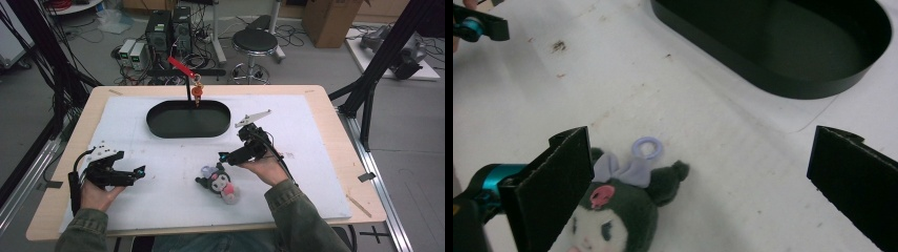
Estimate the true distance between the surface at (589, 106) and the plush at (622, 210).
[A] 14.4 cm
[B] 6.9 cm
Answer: A
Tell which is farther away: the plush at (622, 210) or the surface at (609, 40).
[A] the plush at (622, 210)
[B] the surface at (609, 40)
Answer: B
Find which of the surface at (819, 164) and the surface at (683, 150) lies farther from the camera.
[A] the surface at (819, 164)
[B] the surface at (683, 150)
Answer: B
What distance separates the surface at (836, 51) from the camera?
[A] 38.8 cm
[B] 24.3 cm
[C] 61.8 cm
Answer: B
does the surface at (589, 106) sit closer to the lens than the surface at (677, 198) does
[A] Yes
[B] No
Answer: B
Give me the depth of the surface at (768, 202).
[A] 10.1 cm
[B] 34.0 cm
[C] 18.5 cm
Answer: C
